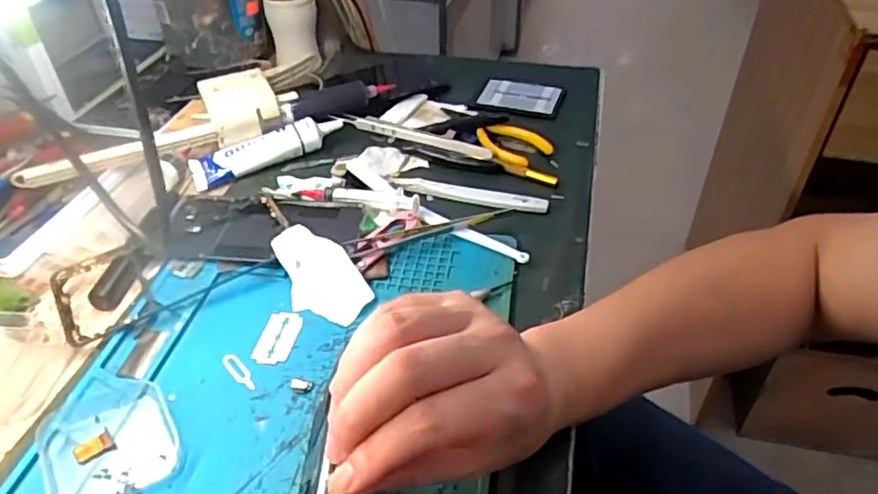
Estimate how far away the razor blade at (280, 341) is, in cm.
40.6
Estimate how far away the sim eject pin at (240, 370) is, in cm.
38.5
